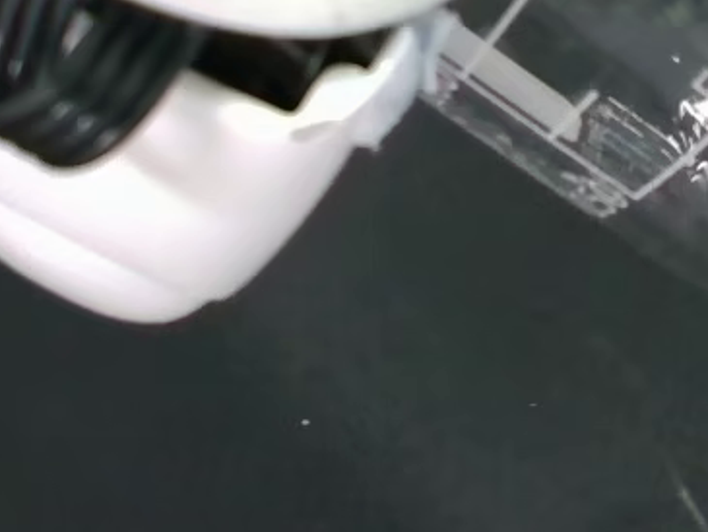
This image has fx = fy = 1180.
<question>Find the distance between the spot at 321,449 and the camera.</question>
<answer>24.4 cm</answer>
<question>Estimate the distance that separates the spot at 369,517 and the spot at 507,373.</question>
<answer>4.4 cm</answer>
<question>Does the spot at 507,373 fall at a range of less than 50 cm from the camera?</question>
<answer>Yes</answer>
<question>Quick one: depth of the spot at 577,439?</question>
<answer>26.2 cm</answer>
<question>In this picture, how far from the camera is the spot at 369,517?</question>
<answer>24.4 cm</answer>
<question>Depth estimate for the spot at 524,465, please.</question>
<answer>25.7 cm</answer>
